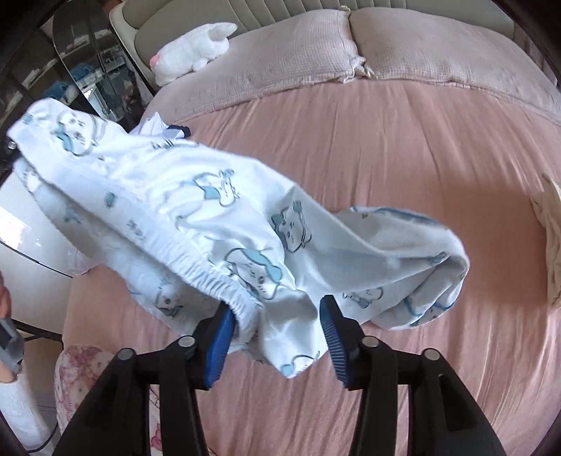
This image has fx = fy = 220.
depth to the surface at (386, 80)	0.246 m
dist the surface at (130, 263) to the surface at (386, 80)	0.402 m
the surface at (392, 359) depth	0.061 m
